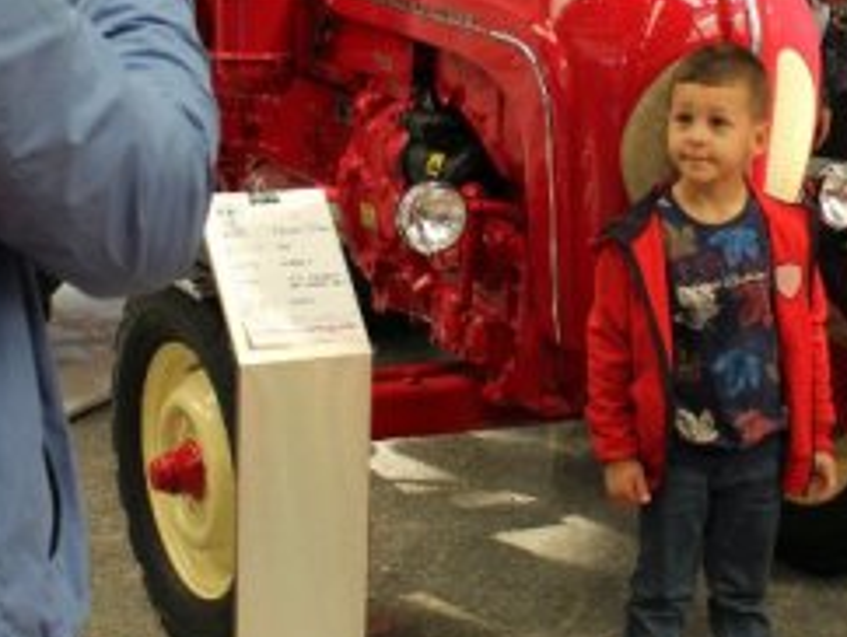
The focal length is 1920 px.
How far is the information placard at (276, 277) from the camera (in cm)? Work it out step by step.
Edge pixels: (258, 192), (304, 360)
Real size: about 26.9 cm
Size in the image = sqrt((304 - 258)^2 + (360 - 192)^2) = 174 px
Depth = focal length * real size / size in the image = 1920 * 26.9 / 174 = 296.8 cm
